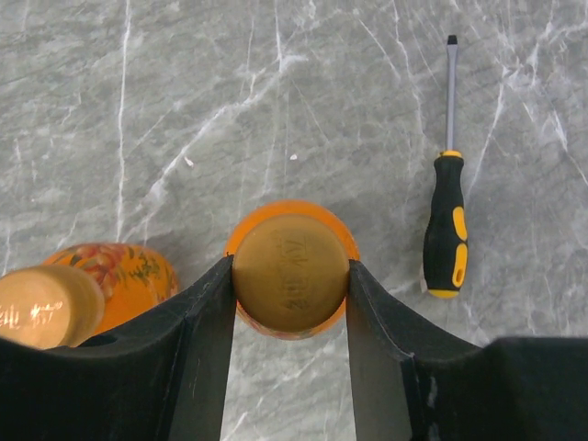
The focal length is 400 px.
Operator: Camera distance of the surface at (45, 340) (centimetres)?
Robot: 16.7 cm
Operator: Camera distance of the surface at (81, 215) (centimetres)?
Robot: 29.2 cm
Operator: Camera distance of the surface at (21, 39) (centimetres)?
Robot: 30.5 cm
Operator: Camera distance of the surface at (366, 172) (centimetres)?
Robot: 29.6 cm
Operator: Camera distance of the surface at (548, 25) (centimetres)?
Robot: 30.9 cm
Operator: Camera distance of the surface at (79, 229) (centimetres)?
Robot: 29.1 cm
